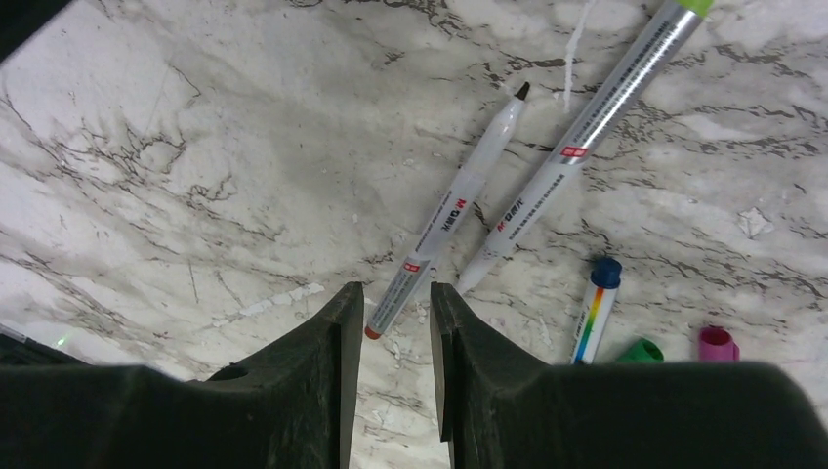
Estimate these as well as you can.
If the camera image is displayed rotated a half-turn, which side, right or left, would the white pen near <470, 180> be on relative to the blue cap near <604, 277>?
right
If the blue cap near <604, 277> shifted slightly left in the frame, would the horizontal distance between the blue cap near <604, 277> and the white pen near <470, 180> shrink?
yes
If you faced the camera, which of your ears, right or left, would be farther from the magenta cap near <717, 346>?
right
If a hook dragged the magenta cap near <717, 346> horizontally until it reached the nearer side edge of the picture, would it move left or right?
right
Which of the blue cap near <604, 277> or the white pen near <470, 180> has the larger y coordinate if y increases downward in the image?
the blue cap
